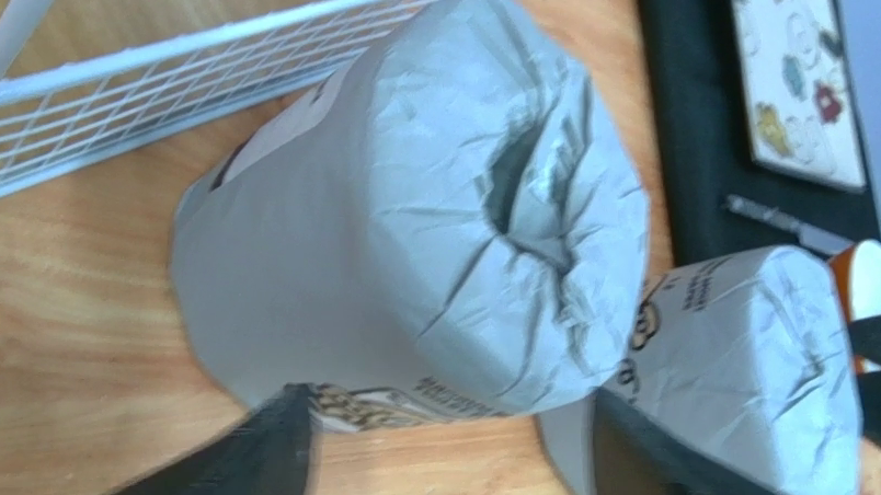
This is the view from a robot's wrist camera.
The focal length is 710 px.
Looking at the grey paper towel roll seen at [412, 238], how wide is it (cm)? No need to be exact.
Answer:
The grey paper towel roll seen at [412, 238] measures 9 centimetres across.
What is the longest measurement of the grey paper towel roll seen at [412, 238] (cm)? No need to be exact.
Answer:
The longest measurement of the grey paper towel roll seen at [412, 238] is around 14 centimetres.
